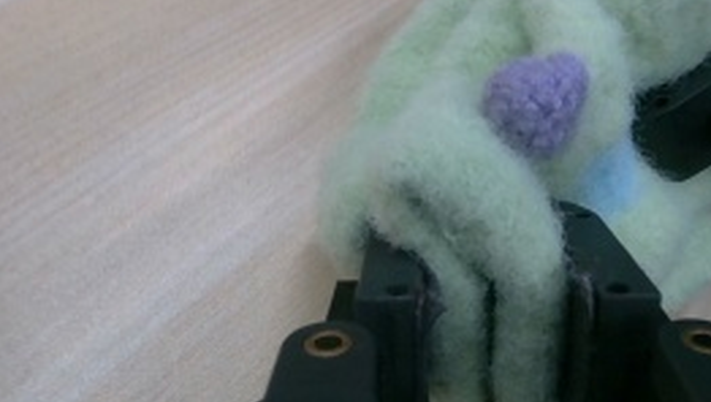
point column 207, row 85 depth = 5.8 inches
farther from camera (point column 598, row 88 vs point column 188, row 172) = Point column 188, row 172
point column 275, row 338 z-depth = 4.9 inches
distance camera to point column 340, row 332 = 2.8 inches
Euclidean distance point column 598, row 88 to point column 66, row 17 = 4.8 inches
